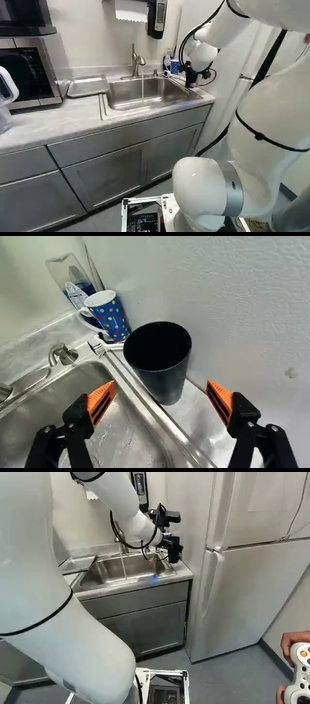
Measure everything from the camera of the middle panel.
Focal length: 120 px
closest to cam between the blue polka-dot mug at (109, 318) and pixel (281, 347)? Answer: It looks like pixel (281, 347) is nearer.
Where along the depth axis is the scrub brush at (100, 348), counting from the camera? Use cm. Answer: The scrub brush at (100, 348) sits about 35.6 cm away.
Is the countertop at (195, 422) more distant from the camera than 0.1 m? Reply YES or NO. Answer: YES
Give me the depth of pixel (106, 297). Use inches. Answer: It's about 13.0 in away.
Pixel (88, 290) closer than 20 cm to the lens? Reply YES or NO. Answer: NO
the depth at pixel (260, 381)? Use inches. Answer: About 5.6 in from the camera.
